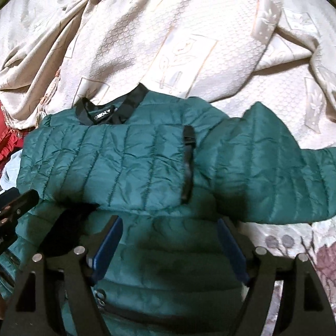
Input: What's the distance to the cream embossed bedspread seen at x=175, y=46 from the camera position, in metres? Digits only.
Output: 0.274
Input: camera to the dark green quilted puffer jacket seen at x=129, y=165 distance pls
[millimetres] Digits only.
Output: 233
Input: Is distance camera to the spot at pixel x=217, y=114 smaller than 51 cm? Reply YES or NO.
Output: YES
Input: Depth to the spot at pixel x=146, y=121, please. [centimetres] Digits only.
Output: 26.9
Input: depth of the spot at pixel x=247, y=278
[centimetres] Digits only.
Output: 5.5
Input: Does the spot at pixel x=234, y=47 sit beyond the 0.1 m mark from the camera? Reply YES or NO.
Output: YES
